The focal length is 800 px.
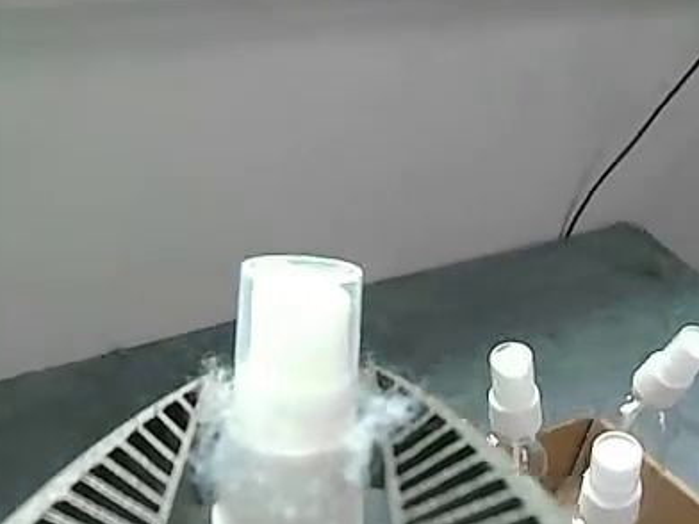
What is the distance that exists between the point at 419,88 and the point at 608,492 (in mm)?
333

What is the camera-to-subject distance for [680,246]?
35.86 inches

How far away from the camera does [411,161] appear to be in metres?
0.611

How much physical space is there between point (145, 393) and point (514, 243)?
37.4 cm

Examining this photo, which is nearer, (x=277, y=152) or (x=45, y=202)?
(x=45, y=202)

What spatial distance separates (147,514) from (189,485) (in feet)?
0.037

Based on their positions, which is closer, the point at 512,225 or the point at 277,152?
the point at 277,152

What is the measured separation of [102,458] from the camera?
10.8 centimetres

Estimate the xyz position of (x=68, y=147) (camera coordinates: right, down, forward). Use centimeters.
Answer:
(-16.1, -6.6, 45.0)

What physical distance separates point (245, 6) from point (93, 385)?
25.8 cm

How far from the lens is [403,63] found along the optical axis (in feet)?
1.819

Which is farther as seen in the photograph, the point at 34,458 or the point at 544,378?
the point at 544,378

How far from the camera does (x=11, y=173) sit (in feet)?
1.438

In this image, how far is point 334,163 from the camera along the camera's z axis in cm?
56.8

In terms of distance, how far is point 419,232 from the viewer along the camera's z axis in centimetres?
66.1

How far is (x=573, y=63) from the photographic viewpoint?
0.651 meters

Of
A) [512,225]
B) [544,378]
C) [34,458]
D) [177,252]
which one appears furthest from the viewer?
[512,225]

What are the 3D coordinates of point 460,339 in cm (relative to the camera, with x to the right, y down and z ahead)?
(8.4, 5.9, 61.9)

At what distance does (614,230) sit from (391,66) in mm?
349

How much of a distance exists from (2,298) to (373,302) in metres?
0.284

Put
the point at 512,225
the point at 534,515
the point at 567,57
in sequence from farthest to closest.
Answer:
the point at 512,225 > the point at 567,57 > the point at 534,515

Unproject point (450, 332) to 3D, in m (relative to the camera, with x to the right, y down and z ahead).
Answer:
(0.077, 0.054, 0.623)

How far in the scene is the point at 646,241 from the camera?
2.592 ft
